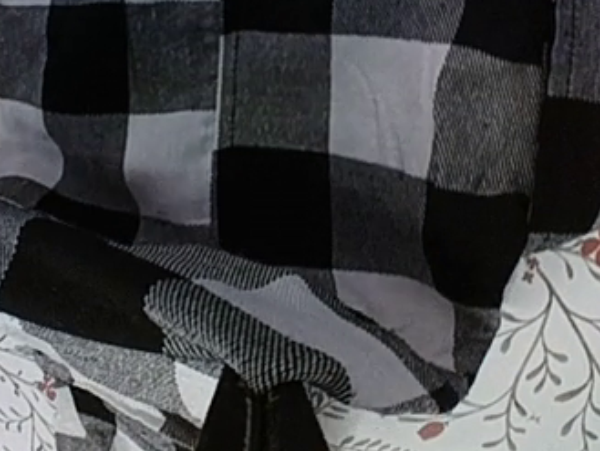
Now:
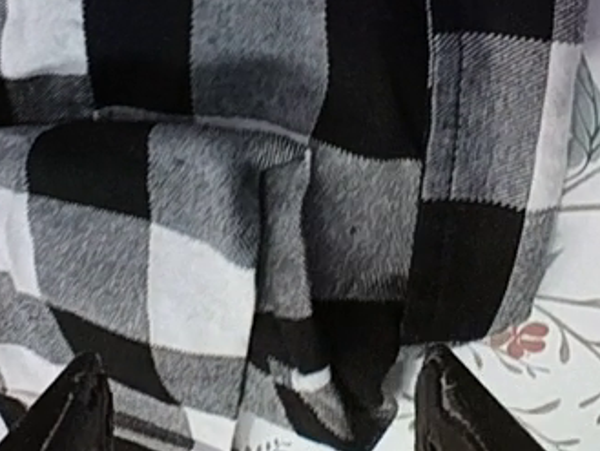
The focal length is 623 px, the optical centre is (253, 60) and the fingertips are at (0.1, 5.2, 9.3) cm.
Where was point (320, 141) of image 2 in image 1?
[460, 46]
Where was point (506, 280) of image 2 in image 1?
out of view
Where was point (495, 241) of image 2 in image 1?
out of view
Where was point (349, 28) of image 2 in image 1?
out of view
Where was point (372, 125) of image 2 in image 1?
[507, 33]
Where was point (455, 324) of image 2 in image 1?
[569, 212]
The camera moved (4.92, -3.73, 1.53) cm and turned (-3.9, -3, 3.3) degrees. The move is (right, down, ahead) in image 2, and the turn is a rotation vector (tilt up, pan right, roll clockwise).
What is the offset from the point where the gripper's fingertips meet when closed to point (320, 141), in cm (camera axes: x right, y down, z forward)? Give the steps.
Match in image 1: (460, 46)
Lens distortion: small
Without the rotation = (460, 46) rotated by (3.9, 3, -3.3) degrees = (496, -10)
Shift in x = 496 - 320 = 176 px
Pixels from centre = 496 - 253 = 243 px
Depth = (focal length * move right - pixels from centre * move ahead) / shift = (623 * 4.92 - 243 * 1.53) / 176 = (3065.16 - 371.79) / 176 = 2693.37 / 176 = 15.3 cm
Right of the camera = (x - centre x) * depth / focal length = (320 - 253) * 15.3 / 623 = 1.6 cm
Down from the camera = (y - centre y) * depth / focal length = (141 - 60) * 15.3 / 623 = 2.0 cm
From the fingertips = (right, down, depth) - fingertips = (1.6, 2.0, 15.3) - (0.1, 5.2, 9.3) = (1.5, -3.2, 6.0) cm
Would closing now pinch that exact spot? no
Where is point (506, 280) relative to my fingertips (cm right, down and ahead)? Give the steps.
Match in image 1: out of view, so can't triangulate
Depth by eye: about 13.4 cm
Right of the camera: about 6.0 cm
Down from the camera: about 5.2 cm
From the fingertips = (right, down, depth) - fingertips = (6.0, 5.2, 13.4) - (0.1, 5.2, 9.3) = (5.9, 0.0, 4.1) cm
Would closing now pinch that exact spot? no
